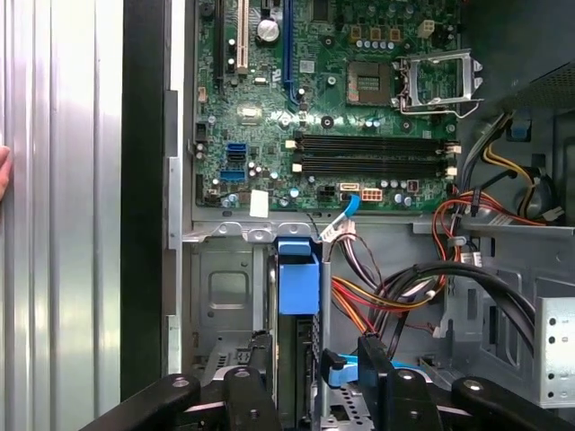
Q1. What's the distance to the disk at (296, 278) from the camera position, in mm?
A1. I'd say 186 mm.

Q2. I need the actual distance from the point at (284, 72) to the disk at (296, 278), not the on-screen one. Measure in mm.
A2. Estimated: 211 mm.

Q3. Distance of the point at (470, 396) from the lens, in mm?
A3. Maybe 97 mm.

Q4. Camera-to-point at (284, 72) range, in mm?
A4. Close to 320 mm.

Q5. In terms of depth, which comes first from the camera: the point at (363, 238) or the point at (251, 402)?
A5. The point at (251, 402) is closest.

Q6. What is the direct line distance between the point at (251, 402) and the point at (349, 53), in mm?
A6. My estimate is 320 mm.

